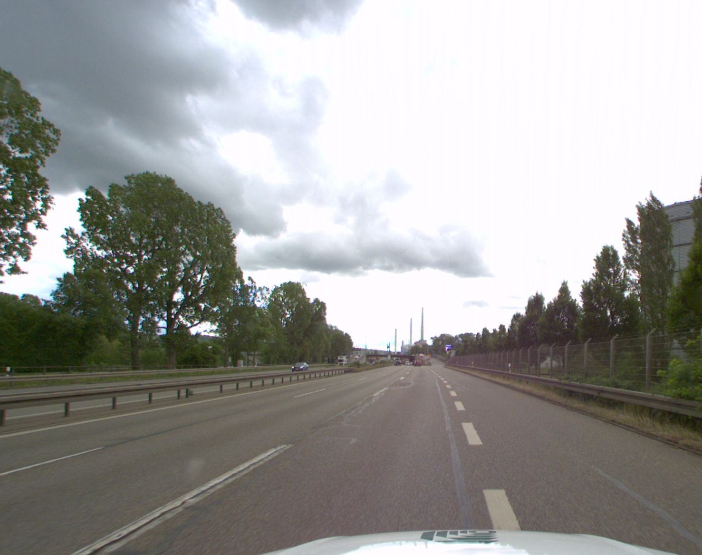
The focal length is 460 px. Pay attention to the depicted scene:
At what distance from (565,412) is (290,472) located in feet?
29.1

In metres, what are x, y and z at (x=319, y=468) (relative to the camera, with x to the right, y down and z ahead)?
(-0.42, 2.64, 6.40)

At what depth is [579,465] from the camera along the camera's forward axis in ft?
18.4

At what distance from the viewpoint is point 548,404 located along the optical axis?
1412 centimetres

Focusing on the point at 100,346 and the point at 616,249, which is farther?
the point at 100,346

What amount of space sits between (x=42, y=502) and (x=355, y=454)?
3782mm

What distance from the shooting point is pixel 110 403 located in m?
19.7

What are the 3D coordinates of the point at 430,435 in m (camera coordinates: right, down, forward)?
(1.62, 3.15, 8.95)

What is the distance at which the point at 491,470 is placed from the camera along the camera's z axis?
5.74 metres

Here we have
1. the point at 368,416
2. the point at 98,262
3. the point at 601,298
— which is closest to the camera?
the point at 368,416

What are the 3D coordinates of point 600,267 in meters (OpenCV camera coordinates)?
(12.29, -0.69, 21.10)

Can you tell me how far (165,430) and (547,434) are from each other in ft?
28.3

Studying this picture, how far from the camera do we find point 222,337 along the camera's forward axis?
83939mm

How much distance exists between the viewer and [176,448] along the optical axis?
8640mm

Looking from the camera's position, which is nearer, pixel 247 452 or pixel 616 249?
pixel 247 452

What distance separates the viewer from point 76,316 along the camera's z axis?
49555mm

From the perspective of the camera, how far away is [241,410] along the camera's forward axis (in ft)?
51.2

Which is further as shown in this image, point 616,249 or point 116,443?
point 616,249

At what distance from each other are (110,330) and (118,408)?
129ft

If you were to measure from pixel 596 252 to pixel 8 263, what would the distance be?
40069 millimetres

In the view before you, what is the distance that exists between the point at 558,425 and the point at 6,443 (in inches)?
447

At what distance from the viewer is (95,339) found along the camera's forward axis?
50.6m

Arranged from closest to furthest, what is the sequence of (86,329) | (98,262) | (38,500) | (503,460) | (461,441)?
1. (38,500)
2. (503,460)
3. (461,441)
4. (86,329)
5. (98,262)
